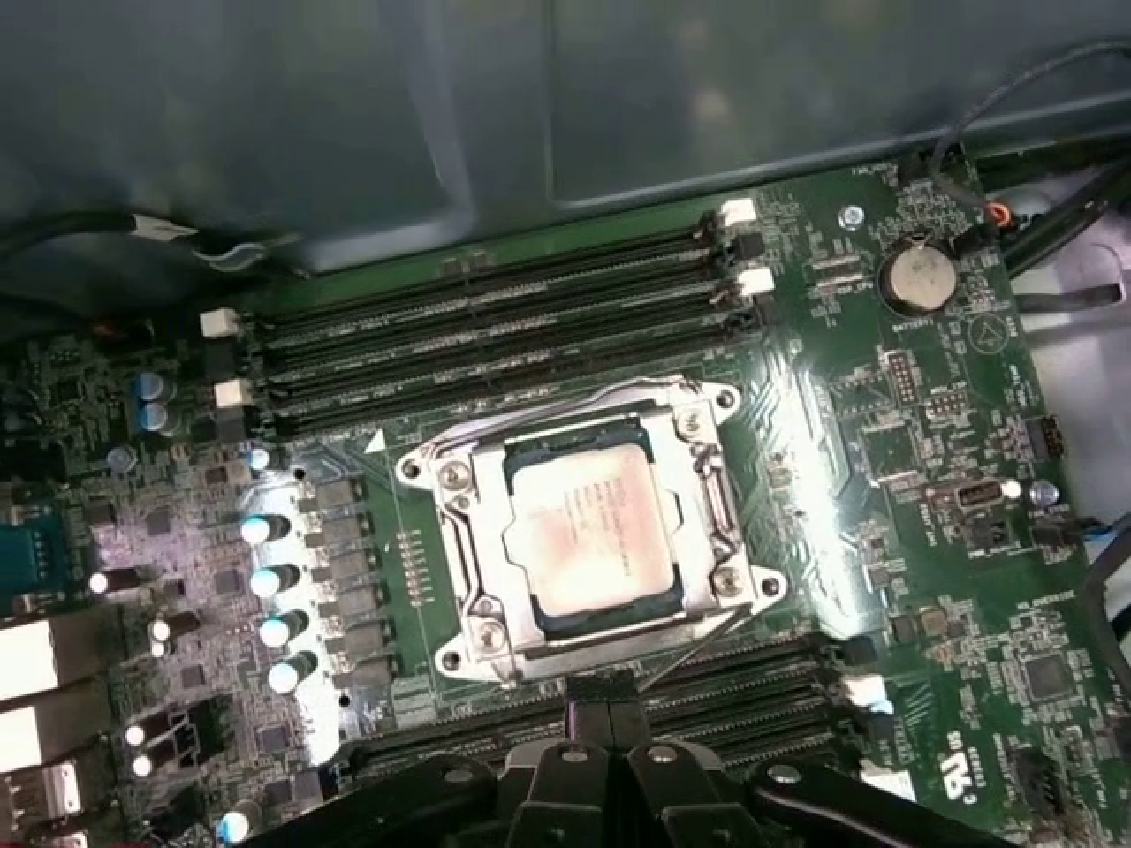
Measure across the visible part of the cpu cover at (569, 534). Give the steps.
True size: about 8.3 cm
Edges: (450, 563), (734, 495)
Size in pixels = sqrt((734 - 450)^2 + (563 - 495)^2) = 292 px
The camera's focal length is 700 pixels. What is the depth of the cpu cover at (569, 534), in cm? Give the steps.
Distance = focal length * true size / size in pixels = 700 * 8.3 / 292 = 19.9 cm
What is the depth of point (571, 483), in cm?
19.7
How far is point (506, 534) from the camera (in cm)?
19.7
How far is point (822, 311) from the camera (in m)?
0.21
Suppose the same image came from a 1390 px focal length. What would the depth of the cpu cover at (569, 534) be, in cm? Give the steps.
Distance = focal length * true size / size in pixels = 1390 * 8.3 / 292 = 39.5 cm
